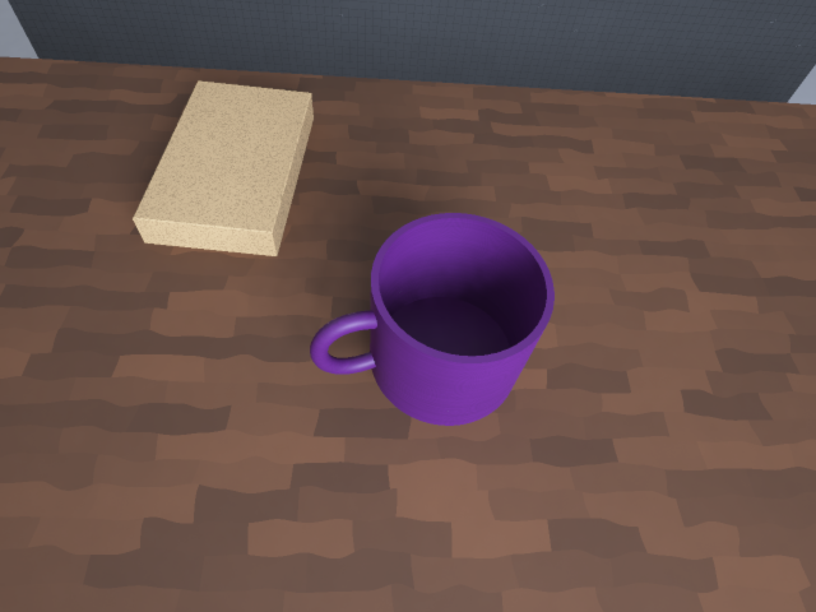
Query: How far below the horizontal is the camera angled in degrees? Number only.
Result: 56
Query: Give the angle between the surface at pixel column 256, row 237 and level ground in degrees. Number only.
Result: 89
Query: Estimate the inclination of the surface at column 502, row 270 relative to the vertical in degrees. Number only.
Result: 0
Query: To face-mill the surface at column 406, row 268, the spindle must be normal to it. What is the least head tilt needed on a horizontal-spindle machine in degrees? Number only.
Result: 0
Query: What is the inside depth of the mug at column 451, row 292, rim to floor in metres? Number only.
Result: 0.080
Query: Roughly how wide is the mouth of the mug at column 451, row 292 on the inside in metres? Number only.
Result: 0.090
